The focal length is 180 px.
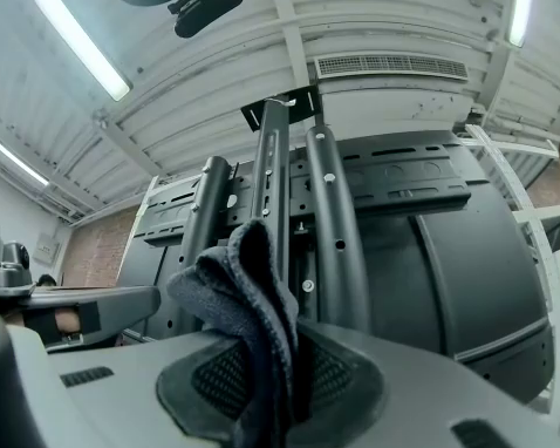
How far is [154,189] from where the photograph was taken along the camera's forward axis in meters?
1.005

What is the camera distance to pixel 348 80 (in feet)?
3.386

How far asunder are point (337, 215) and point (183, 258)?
217 mm

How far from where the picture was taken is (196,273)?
86 mm

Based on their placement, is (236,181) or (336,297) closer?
(336,297)

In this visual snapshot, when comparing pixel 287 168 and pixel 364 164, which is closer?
pixel 364 164

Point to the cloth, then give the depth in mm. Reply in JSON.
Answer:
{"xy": [245, 291], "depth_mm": 78}

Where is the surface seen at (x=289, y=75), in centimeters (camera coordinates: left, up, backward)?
(-8.9, 123.8, -125.8)

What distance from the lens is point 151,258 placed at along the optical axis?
0.453 m

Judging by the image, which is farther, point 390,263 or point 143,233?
point 143,233

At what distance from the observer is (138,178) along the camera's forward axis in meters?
2.318

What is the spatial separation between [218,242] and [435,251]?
1.250 ft

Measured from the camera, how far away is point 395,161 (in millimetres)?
263

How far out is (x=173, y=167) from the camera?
219.8cm

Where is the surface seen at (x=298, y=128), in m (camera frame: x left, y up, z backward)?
(-0.182, 0.946, -1.658)

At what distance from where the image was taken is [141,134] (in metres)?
1.707

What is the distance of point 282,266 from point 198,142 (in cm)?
214.6

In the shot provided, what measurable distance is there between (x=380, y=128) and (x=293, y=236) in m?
1.540
